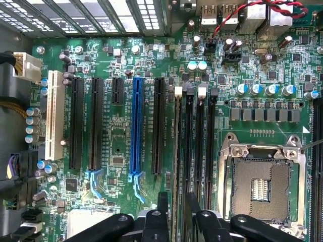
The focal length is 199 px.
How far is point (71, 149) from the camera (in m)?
0.192
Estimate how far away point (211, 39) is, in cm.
16.7
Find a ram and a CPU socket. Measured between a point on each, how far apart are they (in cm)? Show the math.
Ram: pixel (177, 146), depth ~ 18.7 cm
CPU socket: pixel (262, 186), depth ~ 18.2 cm
Gap across the image ~ 8.7 cm
Depth gap = 18.7 - 18.2 = 0.5 cm
Straight-line distance = sqrt(gap across the image**2 + depth gap**2) = sqrt(8.7**2 + 0.5**2) = 8.7 cm
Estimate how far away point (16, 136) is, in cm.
19.5
